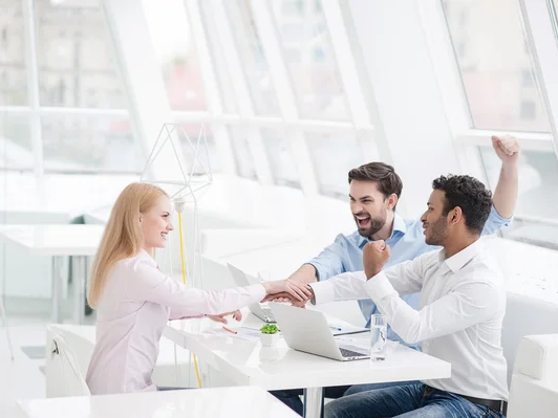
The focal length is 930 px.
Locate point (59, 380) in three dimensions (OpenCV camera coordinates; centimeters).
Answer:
(-67, 53, 284)

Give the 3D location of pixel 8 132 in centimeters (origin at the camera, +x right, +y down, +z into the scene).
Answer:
(-189, -54, 647)

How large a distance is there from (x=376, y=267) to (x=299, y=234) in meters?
2.99

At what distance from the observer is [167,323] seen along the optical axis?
329 centimetres

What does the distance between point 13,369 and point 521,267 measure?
3.02 meters

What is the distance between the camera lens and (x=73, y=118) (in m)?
8.27

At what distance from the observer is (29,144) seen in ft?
21.7

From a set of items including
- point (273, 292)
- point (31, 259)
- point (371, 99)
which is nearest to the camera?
point (273, 292)

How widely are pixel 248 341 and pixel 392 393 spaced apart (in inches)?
21.2

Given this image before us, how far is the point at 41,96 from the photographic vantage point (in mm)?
7382

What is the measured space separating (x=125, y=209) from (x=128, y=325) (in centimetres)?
38

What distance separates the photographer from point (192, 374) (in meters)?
3.98

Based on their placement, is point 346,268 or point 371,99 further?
point 371,99

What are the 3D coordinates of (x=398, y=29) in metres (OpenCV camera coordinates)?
(0.66, -0.99, 5.11)

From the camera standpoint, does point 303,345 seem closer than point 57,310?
Yes

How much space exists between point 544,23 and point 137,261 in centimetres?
249

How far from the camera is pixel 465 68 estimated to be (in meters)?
5.52

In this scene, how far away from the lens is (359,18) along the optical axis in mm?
5024

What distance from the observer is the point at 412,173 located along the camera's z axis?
210 inches

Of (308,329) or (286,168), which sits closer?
(308,329)

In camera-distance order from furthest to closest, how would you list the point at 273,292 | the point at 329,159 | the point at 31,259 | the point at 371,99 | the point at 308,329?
the point at 329,159 → the point at 31,259 → the point at 371,99 → the point at 273,292 → the point at 308,329

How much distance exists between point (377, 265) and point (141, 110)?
590 cm

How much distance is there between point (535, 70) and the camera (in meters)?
4.53
